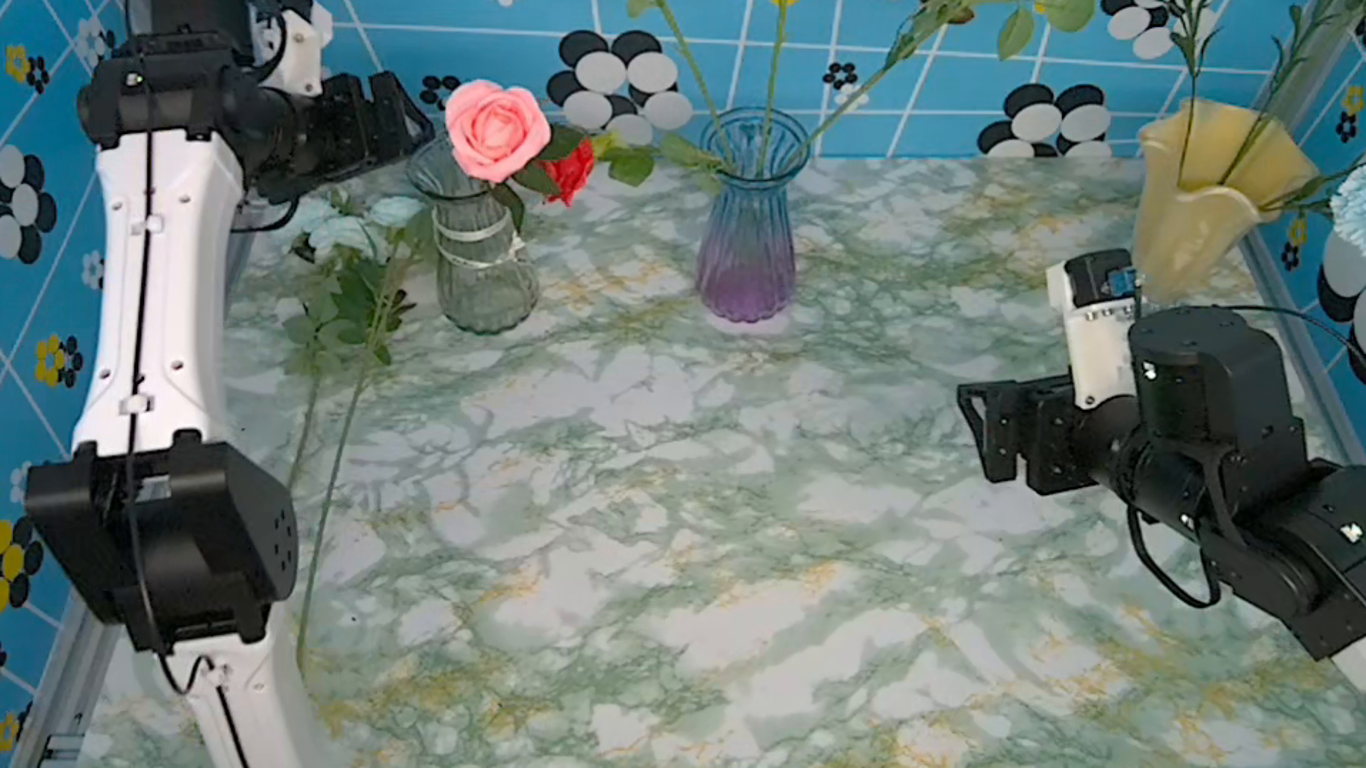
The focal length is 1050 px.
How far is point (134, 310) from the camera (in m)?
0.52
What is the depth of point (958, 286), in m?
1.14
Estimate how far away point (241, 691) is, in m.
0.57
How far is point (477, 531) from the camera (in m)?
0.95
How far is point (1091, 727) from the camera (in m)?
0.84
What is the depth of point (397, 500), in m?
0.97
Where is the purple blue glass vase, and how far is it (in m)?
(750, 246), 1.077 m
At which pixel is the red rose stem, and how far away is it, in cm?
(637, 163), 88.4 cm
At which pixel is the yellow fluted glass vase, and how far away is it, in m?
(1205, 173), 1.001 m
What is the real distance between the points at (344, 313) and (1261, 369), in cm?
82.1
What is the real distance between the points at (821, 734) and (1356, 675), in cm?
45.0
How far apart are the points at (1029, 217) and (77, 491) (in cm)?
99.6
